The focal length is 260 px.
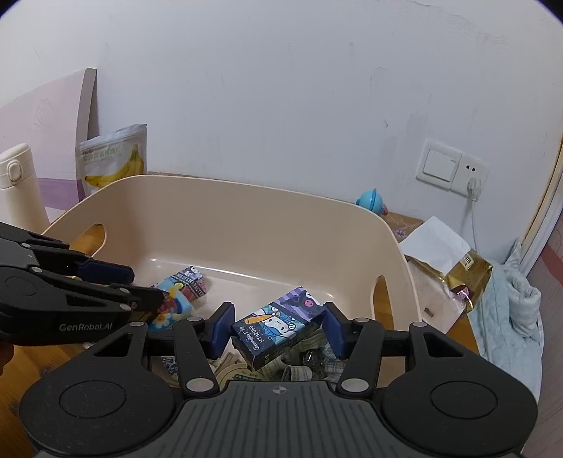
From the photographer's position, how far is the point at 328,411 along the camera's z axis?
0.05 meters

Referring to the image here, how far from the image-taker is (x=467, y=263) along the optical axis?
28.0cm

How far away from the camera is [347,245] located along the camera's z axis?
0.876ft

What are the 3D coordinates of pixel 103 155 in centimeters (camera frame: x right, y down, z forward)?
(-27.2, -14.2, 32.2)

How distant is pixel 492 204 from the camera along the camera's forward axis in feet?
1.52

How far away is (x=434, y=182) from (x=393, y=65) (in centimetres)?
25.4

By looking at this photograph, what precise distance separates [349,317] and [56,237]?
0.996 feet

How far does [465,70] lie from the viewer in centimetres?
32.5

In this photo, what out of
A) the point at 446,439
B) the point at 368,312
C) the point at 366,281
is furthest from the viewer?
the point at 366,281

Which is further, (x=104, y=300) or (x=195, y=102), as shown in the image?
(x=195, y=102)

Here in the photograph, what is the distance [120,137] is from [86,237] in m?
0.17

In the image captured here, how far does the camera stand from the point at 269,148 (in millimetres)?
506

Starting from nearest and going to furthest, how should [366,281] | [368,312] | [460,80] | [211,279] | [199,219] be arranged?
[368,312] < [366,281] < [199,219] < [211,279] < [460,80]

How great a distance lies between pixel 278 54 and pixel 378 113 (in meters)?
0.22

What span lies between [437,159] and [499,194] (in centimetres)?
20.1

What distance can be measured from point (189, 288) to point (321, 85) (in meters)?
0.41

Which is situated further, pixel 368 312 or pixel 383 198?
pixel 383 198

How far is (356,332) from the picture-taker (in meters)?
0.10

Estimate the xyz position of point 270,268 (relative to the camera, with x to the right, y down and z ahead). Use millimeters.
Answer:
(-11, 24, 306)

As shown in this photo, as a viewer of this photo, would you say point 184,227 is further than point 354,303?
Yes

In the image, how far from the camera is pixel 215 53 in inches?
15.87

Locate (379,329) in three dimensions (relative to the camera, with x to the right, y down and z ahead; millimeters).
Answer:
(37, 30, 88)

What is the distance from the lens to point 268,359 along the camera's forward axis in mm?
120
